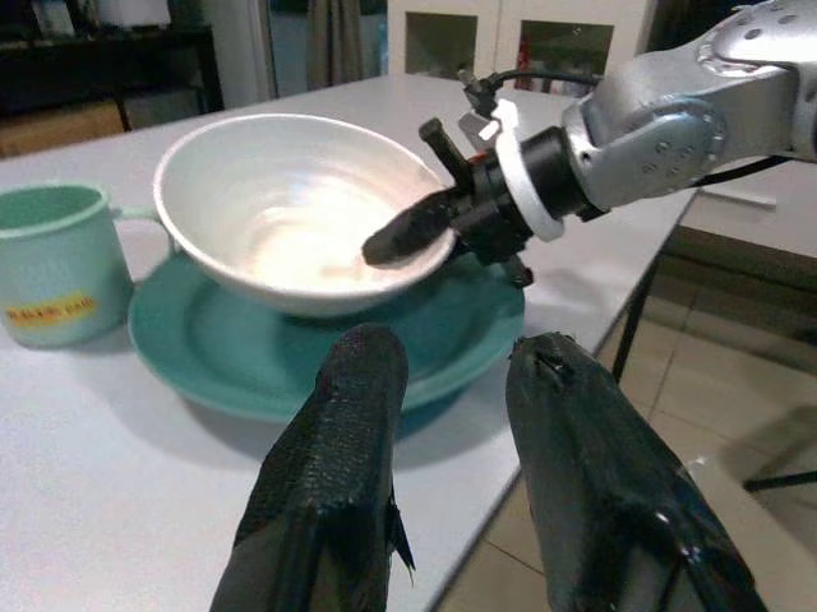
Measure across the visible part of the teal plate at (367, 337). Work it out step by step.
Real size ≈ 20.6 cm
Endpoints: (130, 336), (514, 339)
Apparent size = √((514 − 130)² + (339 − 336)²) = 384 px
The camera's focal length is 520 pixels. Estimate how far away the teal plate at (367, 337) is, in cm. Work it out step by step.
Depth = focal length × real size ÷ apparent size = 520 × 20.6 ÷ 384 = 27.9 cm
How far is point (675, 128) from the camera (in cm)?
22.6
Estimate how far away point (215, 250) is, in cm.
28.6
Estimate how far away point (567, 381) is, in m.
0.074
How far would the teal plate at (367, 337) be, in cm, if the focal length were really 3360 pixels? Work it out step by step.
Depth = focal length × real size ÷ apparent size = 3360 × 20.6 ÷ 384 = 180.2 cm
